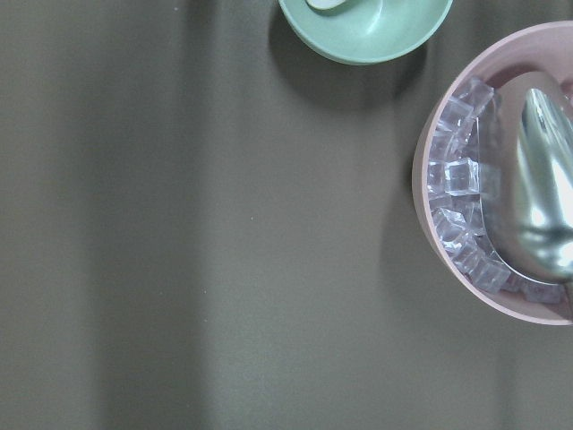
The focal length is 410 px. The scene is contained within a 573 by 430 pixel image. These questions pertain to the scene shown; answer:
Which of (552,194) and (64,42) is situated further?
(64,42)

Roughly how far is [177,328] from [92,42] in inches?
9.63

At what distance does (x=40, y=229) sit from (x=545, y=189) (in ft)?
1.248

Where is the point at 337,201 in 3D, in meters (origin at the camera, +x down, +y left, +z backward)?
(-0.011, -0.042, -0.354)

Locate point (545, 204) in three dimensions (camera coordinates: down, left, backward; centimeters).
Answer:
(-0.6, -17.0, -27.3)

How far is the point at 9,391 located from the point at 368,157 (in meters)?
0.360

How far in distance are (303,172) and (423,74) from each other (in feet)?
0.431

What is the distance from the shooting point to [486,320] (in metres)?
0.368

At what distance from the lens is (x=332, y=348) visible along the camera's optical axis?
360mm

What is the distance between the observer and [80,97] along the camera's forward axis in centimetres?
33.6

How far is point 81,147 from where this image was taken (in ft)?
1.108

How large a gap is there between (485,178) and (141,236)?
0.890 feet

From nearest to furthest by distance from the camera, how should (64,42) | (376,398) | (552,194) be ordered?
(552,194) → (64,42) → (376,398)

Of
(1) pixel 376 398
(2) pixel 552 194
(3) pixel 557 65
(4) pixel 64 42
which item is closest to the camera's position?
(2) pixel 552 194

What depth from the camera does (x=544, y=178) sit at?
0.904ft

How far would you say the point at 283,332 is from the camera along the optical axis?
1.171ft

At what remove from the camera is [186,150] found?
0.343 m

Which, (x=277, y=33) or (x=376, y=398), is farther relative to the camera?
(x=376, y=398)

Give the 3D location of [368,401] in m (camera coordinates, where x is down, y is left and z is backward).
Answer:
(0.166, -0.071, -0.365)

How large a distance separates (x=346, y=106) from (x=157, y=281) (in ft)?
0.714

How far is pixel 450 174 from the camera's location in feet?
0.989

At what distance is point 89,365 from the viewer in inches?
13.67

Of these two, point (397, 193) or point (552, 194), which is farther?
point (397, 193)
